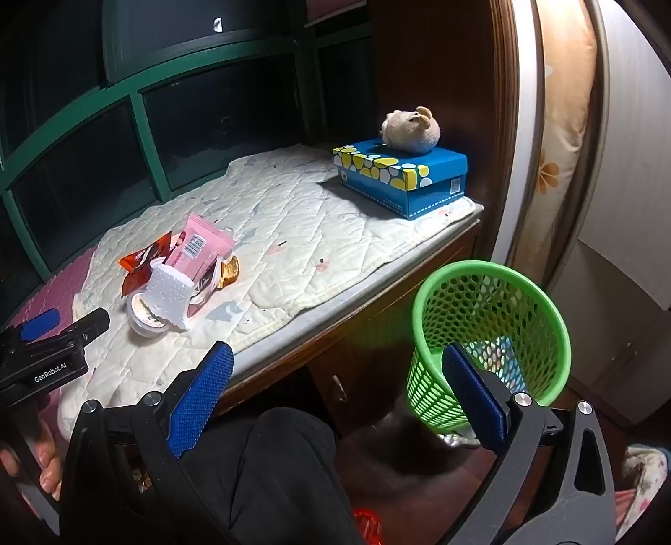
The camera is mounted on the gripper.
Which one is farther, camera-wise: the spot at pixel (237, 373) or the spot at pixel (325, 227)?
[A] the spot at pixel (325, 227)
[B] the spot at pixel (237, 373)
[A]

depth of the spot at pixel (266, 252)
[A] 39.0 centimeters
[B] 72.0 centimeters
[A]

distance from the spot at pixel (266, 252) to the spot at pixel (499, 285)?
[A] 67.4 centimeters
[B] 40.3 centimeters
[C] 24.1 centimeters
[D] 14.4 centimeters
[B]

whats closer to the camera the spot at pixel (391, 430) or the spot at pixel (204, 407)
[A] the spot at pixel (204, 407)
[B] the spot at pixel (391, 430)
[A]

